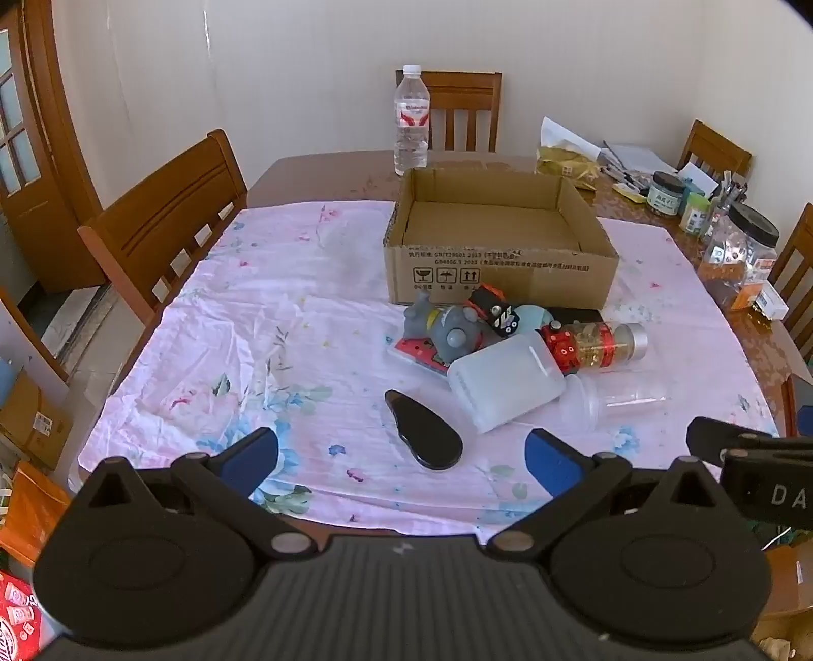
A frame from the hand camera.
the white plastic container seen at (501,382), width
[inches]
Somewhere near 2.4in.
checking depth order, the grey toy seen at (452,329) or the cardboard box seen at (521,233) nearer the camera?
The grey toy sits closer.
